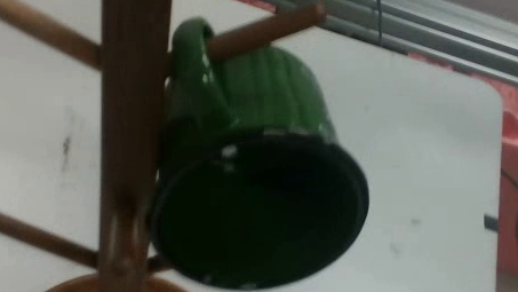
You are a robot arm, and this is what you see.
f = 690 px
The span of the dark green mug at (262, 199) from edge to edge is 3 inches.
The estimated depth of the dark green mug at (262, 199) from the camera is 13 inches.
